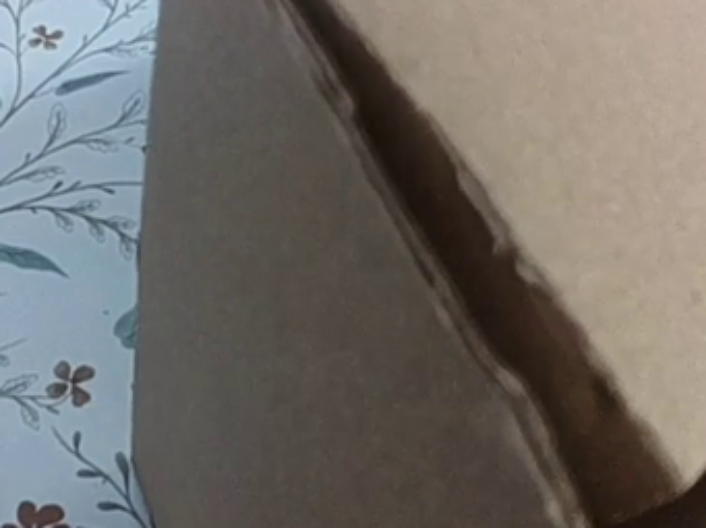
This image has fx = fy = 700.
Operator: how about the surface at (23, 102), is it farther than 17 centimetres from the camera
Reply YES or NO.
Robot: YES
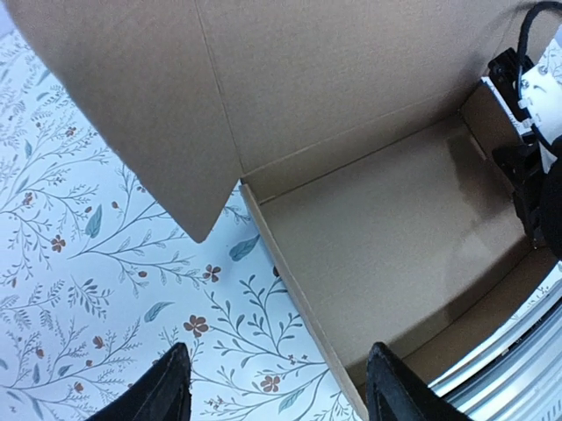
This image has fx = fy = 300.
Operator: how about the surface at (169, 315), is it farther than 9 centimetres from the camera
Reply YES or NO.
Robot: YES
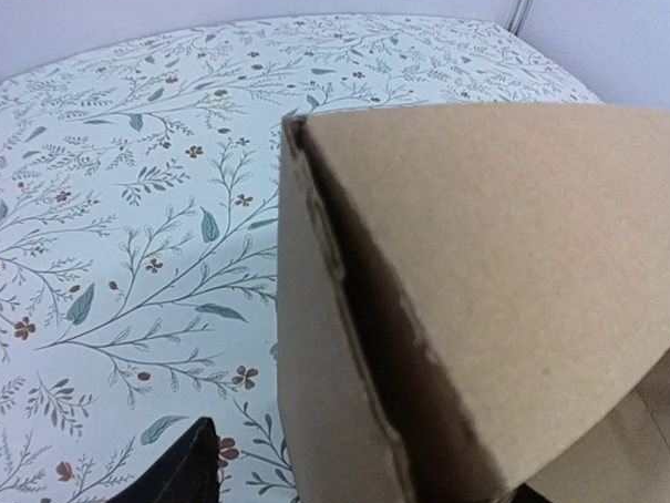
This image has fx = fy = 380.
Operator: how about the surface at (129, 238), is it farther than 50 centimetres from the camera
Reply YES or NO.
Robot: NO
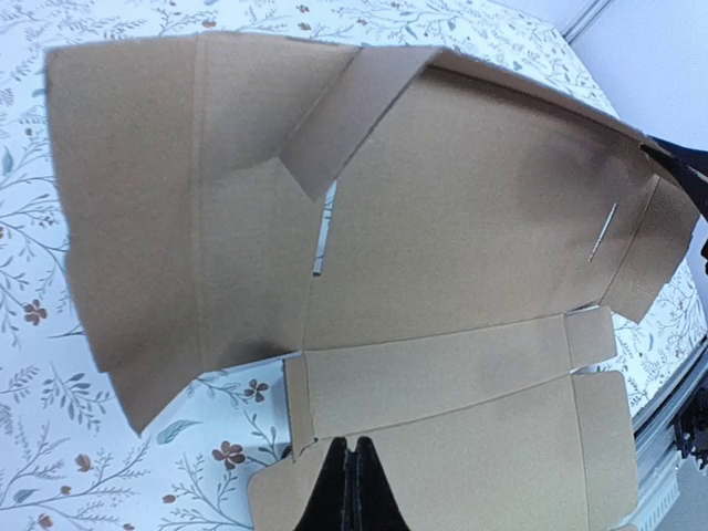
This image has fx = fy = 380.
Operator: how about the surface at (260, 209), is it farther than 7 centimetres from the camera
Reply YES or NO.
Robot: YES
